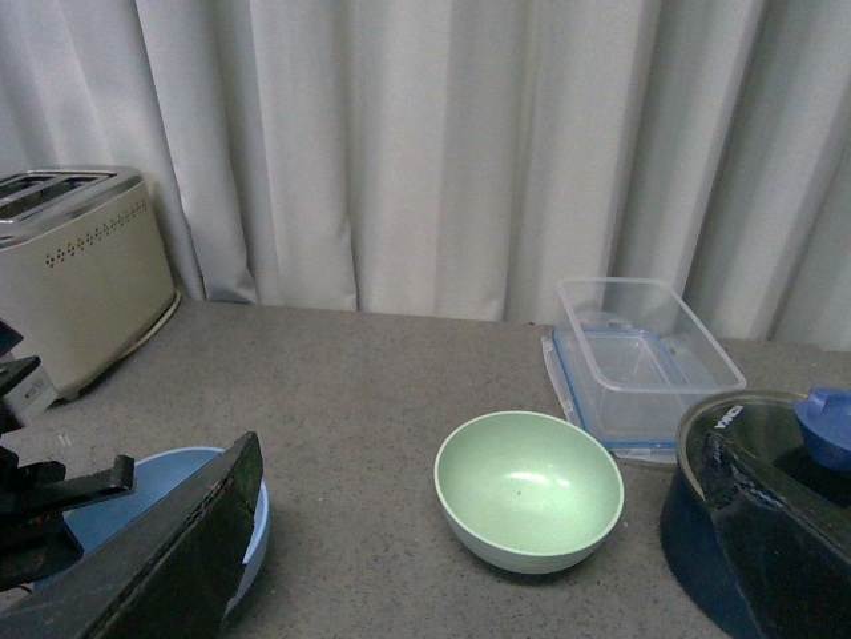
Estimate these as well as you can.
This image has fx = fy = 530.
- Which way must the green bowl seen at <529, 489> move, left or right in the image, to line up with the gripper?
= left
- Is the blue bowl seen at <154, 478> positioned to the left of the end effector? (Y/N)
= Y
- In which vertical direction within the image would the gripper move away from the blue bowl seen at <154, 478>?
= up
